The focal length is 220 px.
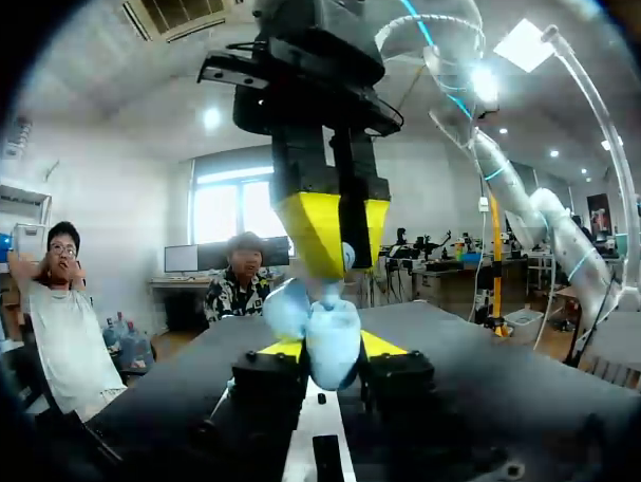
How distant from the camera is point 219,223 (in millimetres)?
2868

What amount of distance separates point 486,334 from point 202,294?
2.855 meters

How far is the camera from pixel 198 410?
0.193 meters

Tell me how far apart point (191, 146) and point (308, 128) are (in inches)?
127.11

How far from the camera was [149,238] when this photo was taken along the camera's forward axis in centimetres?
221.2

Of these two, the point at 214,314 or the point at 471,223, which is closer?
the point at 214,314

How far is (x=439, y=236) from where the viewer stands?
2647 mm

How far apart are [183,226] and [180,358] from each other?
2.942 meters

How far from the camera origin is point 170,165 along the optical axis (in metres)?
2.647

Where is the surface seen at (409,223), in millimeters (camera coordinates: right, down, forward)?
(1134, -230, 2690)

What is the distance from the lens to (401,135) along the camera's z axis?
2.710m

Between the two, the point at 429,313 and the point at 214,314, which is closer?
the point at 429,313

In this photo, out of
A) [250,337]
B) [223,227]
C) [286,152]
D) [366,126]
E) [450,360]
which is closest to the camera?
[286,152]

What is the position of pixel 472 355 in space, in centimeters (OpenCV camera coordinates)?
(25.1, 18.9, 26.9)

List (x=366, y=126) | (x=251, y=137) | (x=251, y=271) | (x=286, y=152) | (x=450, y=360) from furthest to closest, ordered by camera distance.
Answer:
(x=251, y=137), (x=251, y=271), (x=450, y=360), (x=366, y=126), (x=286, y=152)

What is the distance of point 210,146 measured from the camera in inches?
101.84

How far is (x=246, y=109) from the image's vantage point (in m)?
0.130

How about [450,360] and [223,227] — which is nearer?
[450,360]

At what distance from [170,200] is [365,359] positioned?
3474 mm

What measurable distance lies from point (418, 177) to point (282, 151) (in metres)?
3.061

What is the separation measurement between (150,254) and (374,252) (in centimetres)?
302.7

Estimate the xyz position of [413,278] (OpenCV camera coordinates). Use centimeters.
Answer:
(80.1, 32.1, 178.4)

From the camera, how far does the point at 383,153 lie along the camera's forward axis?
9.060ft
